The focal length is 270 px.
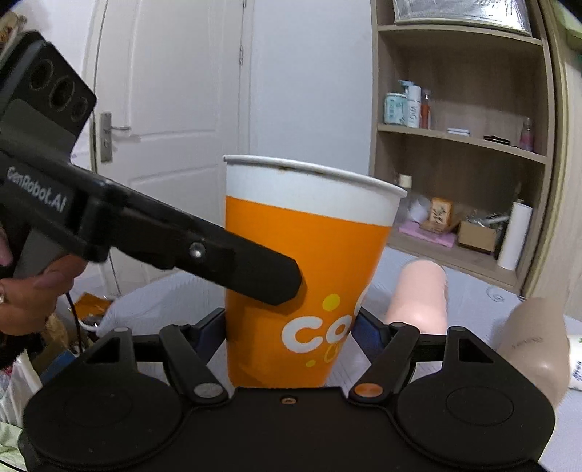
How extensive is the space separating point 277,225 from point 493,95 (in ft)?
3.084

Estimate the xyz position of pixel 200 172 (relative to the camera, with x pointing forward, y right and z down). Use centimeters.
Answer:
(119.8, -41.9, -37.1)

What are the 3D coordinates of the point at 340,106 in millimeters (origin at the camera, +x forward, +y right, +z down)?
(1017, 217, -613)

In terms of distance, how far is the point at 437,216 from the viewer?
75.9 centimetres

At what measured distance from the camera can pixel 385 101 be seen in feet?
2.013

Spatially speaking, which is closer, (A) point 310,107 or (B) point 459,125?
(B) point 459,125

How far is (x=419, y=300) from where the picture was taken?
0.211m

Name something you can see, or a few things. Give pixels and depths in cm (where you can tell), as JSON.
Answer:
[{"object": "beige bottle", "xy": [535, 341]}, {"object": "pink bottle", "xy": [418, 294], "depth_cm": 22.1}]

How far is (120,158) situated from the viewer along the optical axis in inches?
33.87

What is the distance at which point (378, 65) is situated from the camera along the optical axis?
56.5 centimetres

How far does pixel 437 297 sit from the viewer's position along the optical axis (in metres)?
0.218

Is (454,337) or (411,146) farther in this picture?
(411,146)

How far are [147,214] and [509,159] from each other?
94.5 centimetres

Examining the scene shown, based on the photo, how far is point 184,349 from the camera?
2.92 inches

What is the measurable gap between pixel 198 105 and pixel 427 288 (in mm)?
1213

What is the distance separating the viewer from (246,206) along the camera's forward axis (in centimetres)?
8.5

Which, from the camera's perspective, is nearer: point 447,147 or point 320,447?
point 320,447

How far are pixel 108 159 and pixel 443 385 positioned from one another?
3.662 feet
